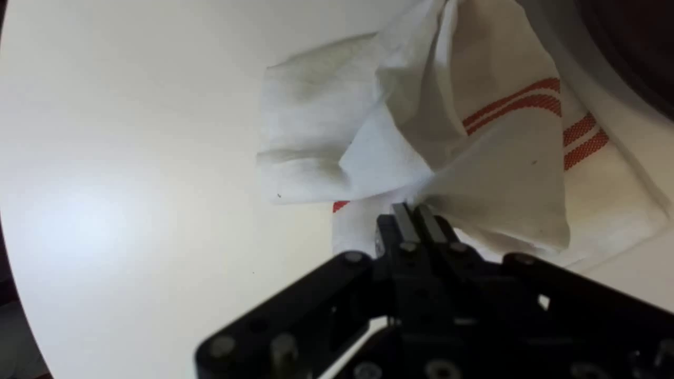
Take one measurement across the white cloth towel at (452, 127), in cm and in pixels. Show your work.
Actual size ~ 23.4 cm
Edges: (263, 118), (605, 135)
Size in pixels = sqrt((605 - 263)**2 + (135 - 118)**2) = 342 px
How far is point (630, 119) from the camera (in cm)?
25.4
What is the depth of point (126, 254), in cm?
35.2
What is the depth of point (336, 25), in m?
0.277
